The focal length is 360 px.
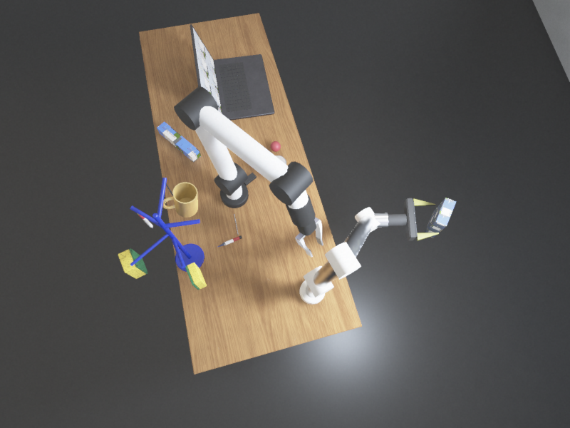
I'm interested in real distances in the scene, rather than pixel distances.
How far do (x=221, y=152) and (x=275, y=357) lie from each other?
1.396m

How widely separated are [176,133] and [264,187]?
42.9cm

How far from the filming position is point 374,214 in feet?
4.243

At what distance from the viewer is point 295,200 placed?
37.73 inches

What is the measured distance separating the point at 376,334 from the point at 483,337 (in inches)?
25.60

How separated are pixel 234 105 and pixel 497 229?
195.3 cm

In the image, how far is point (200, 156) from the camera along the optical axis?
1462mm

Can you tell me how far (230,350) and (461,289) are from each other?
1.667 metres

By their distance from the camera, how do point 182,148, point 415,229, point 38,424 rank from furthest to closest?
1. point 38,424
2. point 182,148
3. point 415,229

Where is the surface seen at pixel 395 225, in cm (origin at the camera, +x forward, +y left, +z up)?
(128.6, -39.8, -4.0)

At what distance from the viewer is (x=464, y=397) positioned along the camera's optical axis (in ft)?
6.622

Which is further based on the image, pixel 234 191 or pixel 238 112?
pixel 238 112

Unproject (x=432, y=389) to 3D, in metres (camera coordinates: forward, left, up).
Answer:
(2.026, -0.839, -1.001)

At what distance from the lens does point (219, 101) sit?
1.527 meters

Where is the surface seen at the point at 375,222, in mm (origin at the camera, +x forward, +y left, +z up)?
(1273, -325, -29)

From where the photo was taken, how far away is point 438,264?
2.299 m

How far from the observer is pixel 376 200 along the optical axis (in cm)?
244.9

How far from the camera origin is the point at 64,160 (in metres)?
2.465

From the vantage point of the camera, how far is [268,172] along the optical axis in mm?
947

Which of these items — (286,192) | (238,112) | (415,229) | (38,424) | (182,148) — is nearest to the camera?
(286,192)

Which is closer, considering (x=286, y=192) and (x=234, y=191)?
(x=286, y=192)

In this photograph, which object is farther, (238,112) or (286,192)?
(238,112)

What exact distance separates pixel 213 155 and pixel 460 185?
2029 mm
